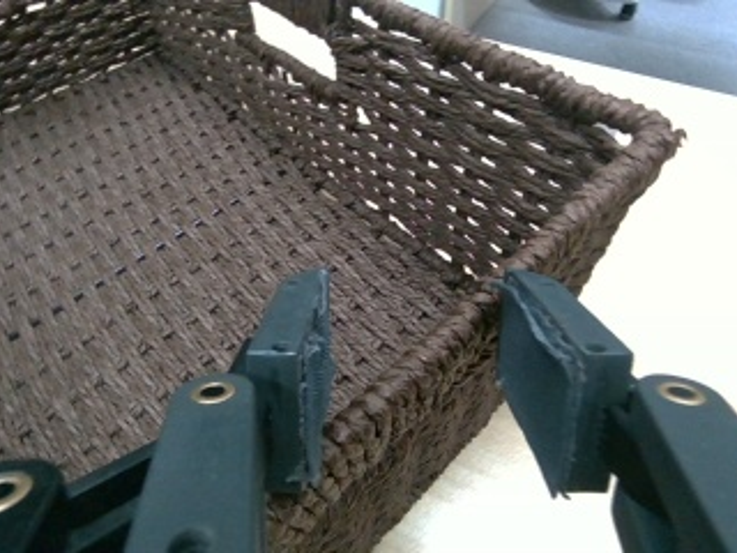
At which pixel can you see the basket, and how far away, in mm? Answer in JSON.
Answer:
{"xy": [118, 208], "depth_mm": 282}

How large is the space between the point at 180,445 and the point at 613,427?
0.057 meters

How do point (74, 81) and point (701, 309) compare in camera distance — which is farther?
point (74, 81)

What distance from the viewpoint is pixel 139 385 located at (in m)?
0.222

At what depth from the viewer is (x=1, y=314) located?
0.790 feet

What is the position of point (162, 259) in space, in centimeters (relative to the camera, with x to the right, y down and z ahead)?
(-10.7, -0.9, 26.1)

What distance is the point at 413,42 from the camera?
0.214m

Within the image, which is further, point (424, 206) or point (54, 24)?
point (54, 24)

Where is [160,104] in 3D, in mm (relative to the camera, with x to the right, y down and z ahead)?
(-141, -116, 338)

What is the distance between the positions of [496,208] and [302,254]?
0.105 m

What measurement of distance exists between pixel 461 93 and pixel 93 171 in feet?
0.730

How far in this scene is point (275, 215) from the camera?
284mm

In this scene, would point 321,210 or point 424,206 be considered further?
point 321,210

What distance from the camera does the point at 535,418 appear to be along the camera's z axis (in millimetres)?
84

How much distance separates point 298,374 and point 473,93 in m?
0.167

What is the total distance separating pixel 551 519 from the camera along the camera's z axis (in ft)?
0.631

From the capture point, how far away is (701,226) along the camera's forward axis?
0.284 metres

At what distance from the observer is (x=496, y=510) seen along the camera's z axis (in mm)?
195
